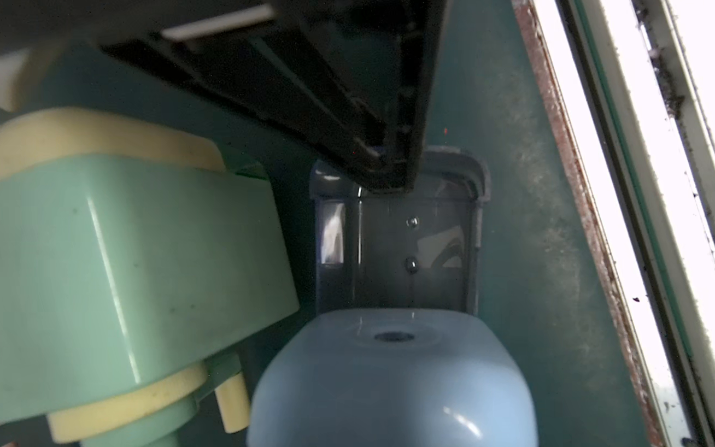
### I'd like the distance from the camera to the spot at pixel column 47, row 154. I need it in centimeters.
~8.7 centimeters.

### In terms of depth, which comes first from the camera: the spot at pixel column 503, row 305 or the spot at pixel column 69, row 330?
The spot at pixel column 69, row 330.

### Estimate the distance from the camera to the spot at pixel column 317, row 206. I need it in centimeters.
~14.0 centimeters.

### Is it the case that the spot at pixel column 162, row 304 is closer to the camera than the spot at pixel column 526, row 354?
Yep.

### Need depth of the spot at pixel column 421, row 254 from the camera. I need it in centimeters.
~13.2 centimeters.

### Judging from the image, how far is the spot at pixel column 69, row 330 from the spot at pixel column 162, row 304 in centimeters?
~1.7 centimeters.

